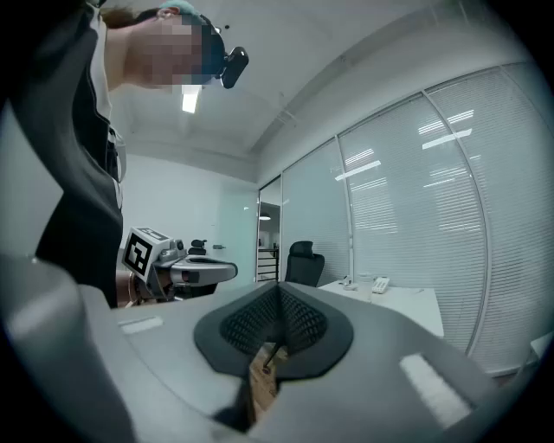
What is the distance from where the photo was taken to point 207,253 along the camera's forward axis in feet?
7.15

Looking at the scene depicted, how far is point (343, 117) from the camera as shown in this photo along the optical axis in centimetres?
125.3

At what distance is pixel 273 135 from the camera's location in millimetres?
2617

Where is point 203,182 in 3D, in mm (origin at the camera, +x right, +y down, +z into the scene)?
(-1466, -743, 2300)

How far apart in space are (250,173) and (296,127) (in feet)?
4.68

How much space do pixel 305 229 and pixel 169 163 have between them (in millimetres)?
2716

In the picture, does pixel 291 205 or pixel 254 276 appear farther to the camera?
pixel 254 276

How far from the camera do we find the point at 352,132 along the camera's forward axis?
1.19 meters

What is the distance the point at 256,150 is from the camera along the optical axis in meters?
3.07

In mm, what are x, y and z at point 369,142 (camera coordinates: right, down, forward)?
(889, -771, 1035)

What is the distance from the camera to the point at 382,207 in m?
0.93

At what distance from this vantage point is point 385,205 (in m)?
0.91

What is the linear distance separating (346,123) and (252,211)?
2282mm

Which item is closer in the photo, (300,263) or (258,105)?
(300,263)

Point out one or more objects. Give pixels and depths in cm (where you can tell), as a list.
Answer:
- bottle (363,279): 58.3 cm
- table (407,304)

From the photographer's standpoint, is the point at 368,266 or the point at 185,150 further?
the point at 185,150

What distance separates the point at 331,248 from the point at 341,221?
29.4cm

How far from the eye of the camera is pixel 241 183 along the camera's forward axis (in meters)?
2.74
